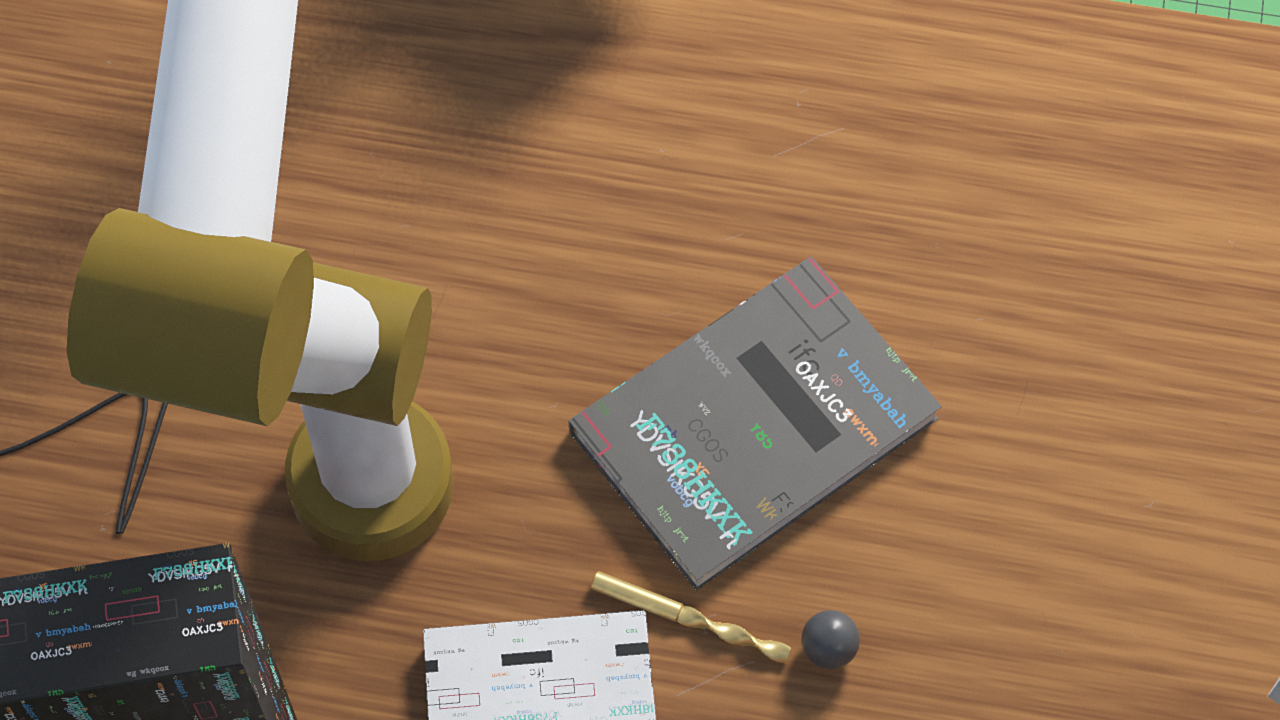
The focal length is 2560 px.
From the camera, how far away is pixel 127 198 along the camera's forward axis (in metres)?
1.55

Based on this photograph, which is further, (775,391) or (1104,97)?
(1104,97)

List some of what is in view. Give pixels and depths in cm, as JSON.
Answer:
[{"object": "ball", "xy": [830, 639], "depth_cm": 140.0}]

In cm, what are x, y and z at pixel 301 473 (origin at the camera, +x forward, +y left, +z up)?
(143.6, 19.0, -6.4)

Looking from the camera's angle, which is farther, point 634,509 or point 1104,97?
point 1104,97

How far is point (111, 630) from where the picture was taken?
1117 millimetres

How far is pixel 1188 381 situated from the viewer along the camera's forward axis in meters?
1.50

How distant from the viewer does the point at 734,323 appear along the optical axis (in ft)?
4.91

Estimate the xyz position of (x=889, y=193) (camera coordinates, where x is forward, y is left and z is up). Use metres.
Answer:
(1.554, -0.151, 0.101)

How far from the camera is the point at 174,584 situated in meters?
1.13

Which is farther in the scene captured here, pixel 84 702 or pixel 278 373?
pixel 84 702

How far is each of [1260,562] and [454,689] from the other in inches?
18.19

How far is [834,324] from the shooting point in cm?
149.6

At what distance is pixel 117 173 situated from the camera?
155.5 cm

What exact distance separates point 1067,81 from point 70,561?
0.67m

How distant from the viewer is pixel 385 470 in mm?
1389

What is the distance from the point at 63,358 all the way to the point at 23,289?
5.3cm

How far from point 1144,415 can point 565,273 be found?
1.151 feet
